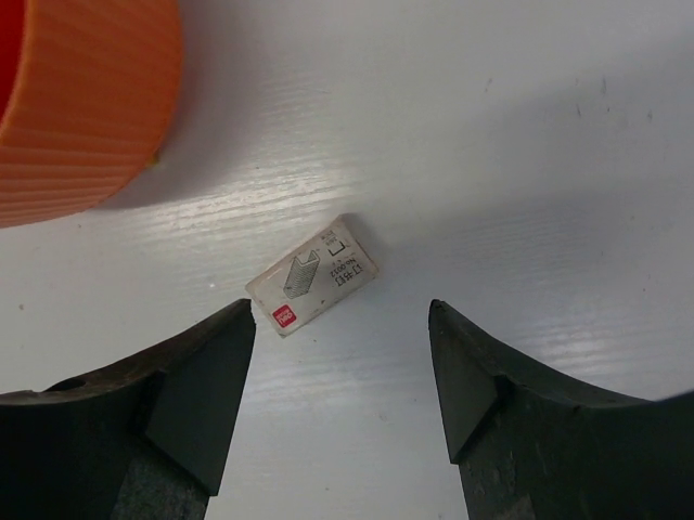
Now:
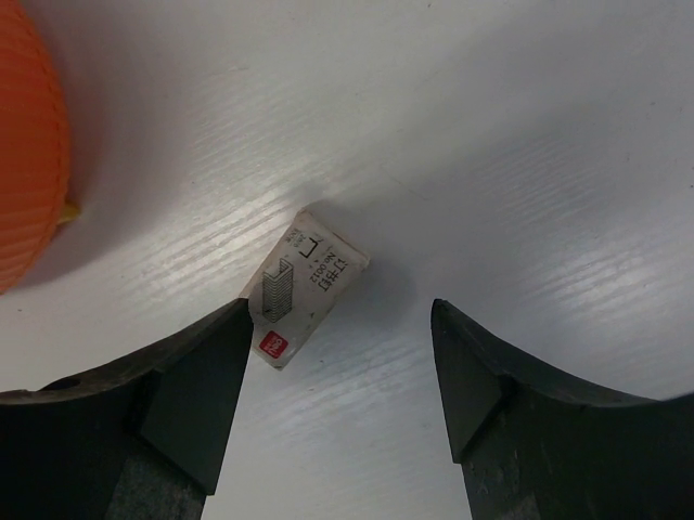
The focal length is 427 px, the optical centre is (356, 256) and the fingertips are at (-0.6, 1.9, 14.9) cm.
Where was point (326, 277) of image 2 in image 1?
[343, 275]
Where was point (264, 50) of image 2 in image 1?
[347, 84]
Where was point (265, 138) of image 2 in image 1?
[326, 150]
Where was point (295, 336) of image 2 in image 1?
[303, 314]
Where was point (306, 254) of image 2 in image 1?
[333, 252]
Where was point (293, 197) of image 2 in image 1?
[334, 204]
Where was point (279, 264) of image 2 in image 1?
[309, 254]
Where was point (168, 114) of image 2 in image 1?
[255, 108]
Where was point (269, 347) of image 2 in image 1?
[280, 317]
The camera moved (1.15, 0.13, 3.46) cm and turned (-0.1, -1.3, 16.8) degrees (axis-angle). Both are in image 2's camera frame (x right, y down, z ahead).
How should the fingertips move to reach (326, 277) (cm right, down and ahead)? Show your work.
Match in image 1: (343, 275)
Lens distortion: small
Without the rotation = (343, 275) rotated by (0.1, 1.3, -16.8) degrees = (358, 276)
Shift in x = 358 - 326 = 32 px
Pixels from centre = 358 - 356 = 2 px
Depth = (focal length × move right - pixels from centre × move ahead) / shift = (427 × 1.15 - 2 × 3.46) / 32 = (491.05 - 6.92) / 32 = 484.13 / 32 = 15.1 cm
Right of the camera = (x - centre x) × depth / focal length = (326 - 356) × 15.1 / 427 = -1.1 cm
Down from the camera = (y - centre y) × depth / focal length = (277 - 256) × 15.1 / 427 = 0.7 cm
Offset = (right, down, depth) - fingertips = (-1.1, 0.7, 15.1) - (-0.6, 1.9, 14.9) = (-0.5, -1.2, 0.2) cm
Is that point where the fingertips would close? maybe
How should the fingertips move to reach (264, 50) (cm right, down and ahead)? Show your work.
Match in image 1: (347, 84)
Lens distortion: small
Without the rotation = (347, 84) rotated by (0.1, 1.3, -16.8) degrees = (307, 92)
Shift in x = 307 - 264 = 43 px
Pixels from centre = 307 - 356 = -49 px
Depth = (focal length × move right - pixels from centre × move ahead) / shift = (427 × 1.15 - (-49) × 3.46) / 43 = (491.05 - (-169.54)) / 43 = 660.59 / 43 = 15.4 cm
Right of the camera = (x - centre x) × depth / focal length = (264 - 356) × 15.4 / 427 = -3.3 cm
Down from the camera = (y - centre y) × depth / focal length = (50 - 256) × 15.4 / 427 = -7.4 cm
Offset = (right, down, depth) - fingertips = (-3.3, -7.4, 15.4) - (-0.6, 1.9, 14.9) = (-2.7, -9.3, 0.5) cm
Is that point where the fingertips would close? no
